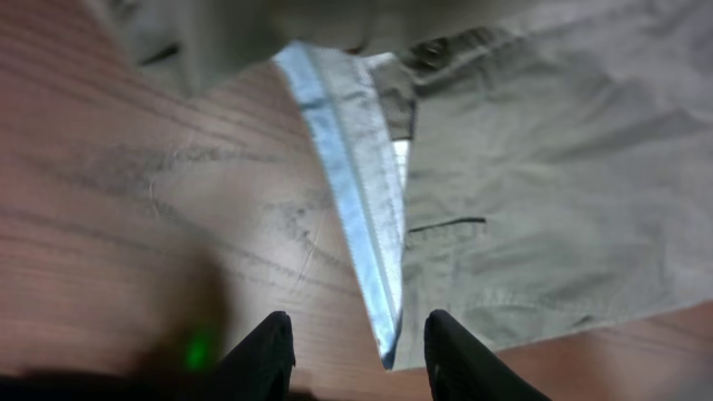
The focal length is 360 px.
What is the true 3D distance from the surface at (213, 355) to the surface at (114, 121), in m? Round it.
0.17

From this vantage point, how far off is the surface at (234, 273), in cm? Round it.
23

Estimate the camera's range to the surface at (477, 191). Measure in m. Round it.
0.23

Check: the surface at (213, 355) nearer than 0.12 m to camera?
No.

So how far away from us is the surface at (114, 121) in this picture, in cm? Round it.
18

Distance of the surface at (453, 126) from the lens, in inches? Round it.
8

